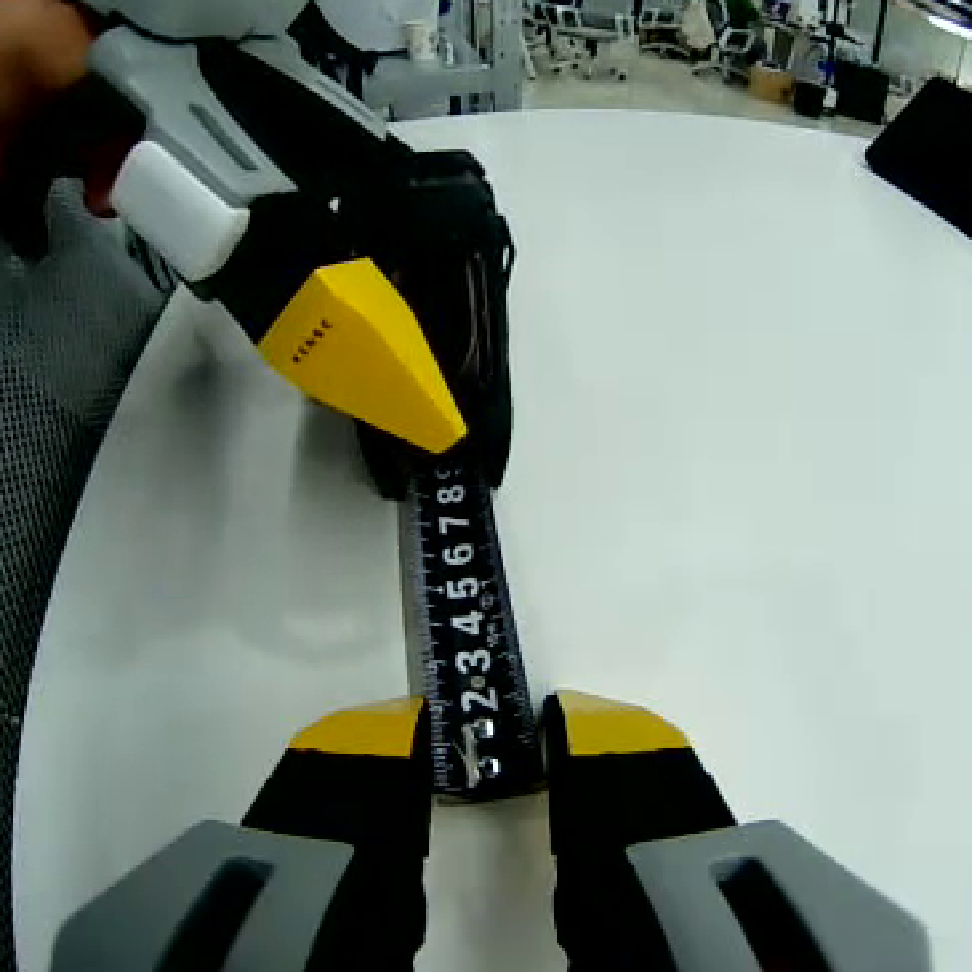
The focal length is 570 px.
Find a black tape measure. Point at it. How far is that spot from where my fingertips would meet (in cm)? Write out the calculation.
Where the fingertips would meet: pixel (488, 690), depth ≈ 12.5 cm
Black tape measure: pixel (470, 672), depth ≈ 11.8 cm
Forward = object depth - fingertip depth = 11.8 - 12.5 = -0.7 cm
Right of the fingertips ≈ -0.4 cm
Down from the fingertips ≈ -0.8 cm
Distance = √(forward² + right² + down²) = √((-0.7)² + (-0.4)² + (-0.8)²) = 1.1 cm
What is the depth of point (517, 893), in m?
0.093
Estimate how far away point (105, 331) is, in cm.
23.5
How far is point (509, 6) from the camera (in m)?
0.762
